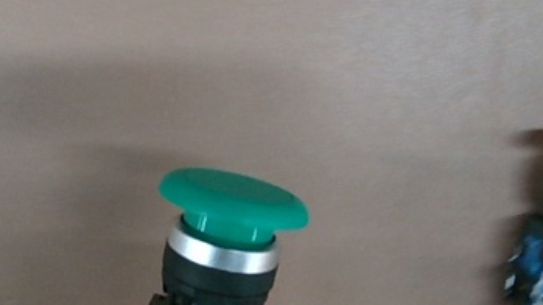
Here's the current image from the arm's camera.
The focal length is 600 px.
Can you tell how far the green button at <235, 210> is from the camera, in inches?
Depth: 5.8 inches.
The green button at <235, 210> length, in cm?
My estimate is 3.7 centimeters.
